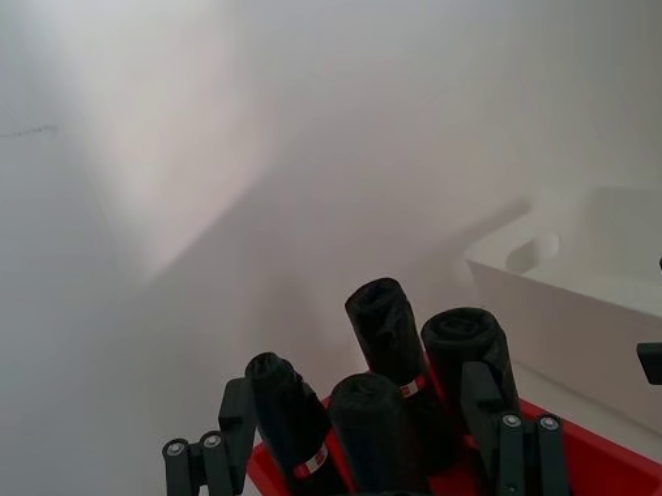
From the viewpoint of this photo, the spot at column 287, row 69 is 48.1 cm away.
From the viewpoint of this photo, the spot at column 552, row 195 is 65.3 cm away.
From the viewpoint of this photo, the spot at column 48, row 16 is 39.2 cm away.
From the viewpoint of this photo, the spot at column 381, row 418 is 25.6 cm away.
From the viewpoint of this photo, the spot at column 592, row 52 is 64.3 cm away.
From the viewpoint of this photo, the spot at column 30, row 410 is 42.9 cm away.
